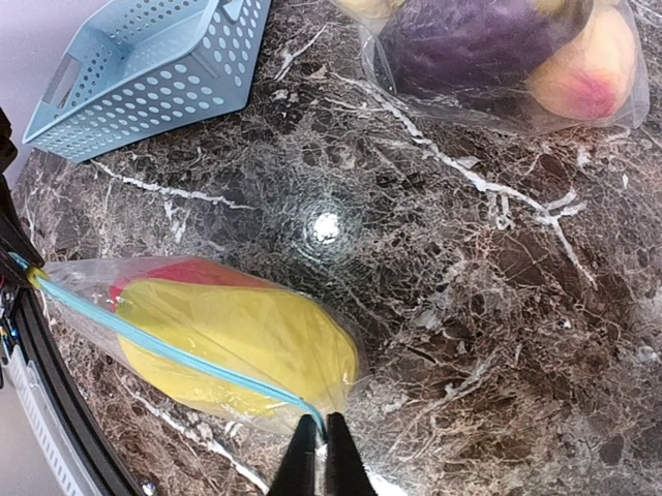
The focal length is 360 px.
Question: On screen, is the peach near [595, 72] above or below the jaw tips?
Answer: above

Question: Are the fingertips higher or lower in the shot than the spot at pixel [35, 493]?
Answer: higher

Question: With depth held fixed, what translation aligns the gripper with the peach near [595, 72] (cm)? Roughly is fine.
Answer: right: 13 and up: 11

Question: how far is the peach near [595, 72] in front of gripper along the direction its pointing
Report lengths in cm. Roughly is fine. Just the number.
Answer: 8

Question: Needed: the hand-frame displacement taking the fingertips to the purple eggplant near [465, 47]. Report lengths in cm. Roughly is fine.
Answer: right: 6, up: 11 and forward: 9

